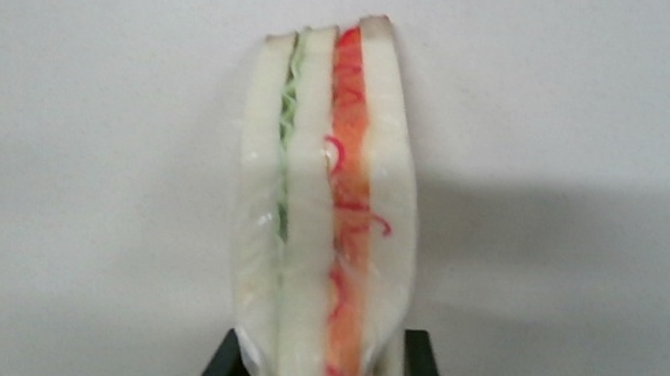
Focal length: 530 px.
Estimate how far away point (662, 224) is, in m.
0.204
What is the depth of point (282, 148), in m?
0.144
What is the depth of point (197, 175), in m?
0.204
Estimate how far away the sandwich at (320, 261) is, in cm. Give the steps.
True size ~ 4.7 cm
Edges: (234, 261), (416, 261)
Size in pixels = 416 - 234 = 182 px
Depth = focal length * true size / size in pixels = 530 * 4.7 / 182 = 13.7 cm
